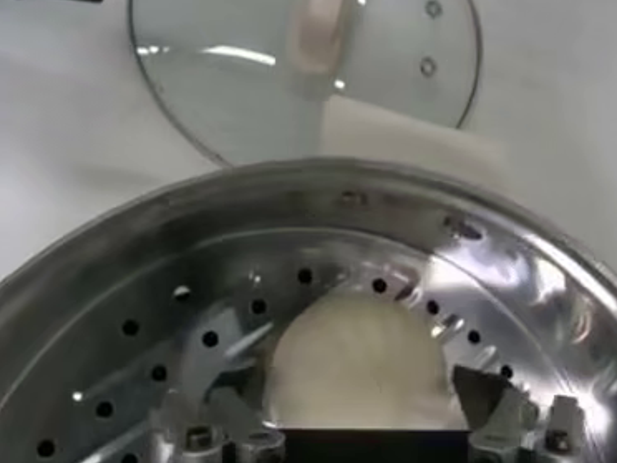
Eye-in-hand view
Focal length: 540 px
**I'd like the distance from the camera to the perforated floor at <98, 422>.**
24.2 cm

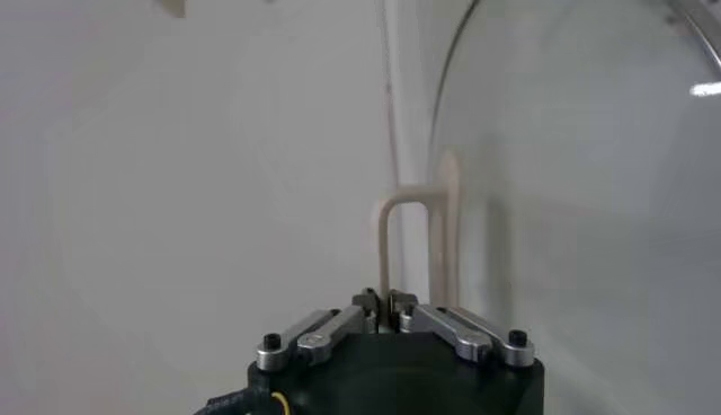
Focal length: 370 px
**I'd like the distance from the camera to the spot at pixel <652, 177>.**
11.2 cm

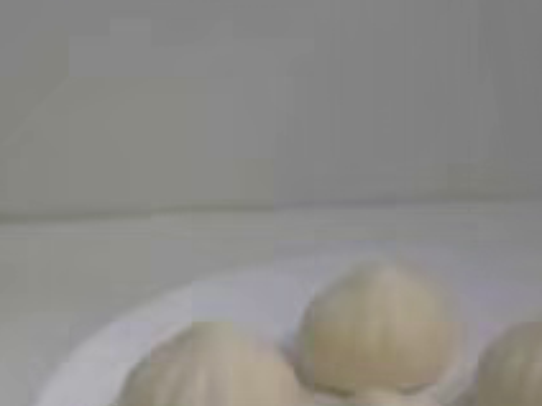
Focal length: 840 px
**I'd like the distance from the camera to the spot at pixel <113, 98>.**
69.7 cm

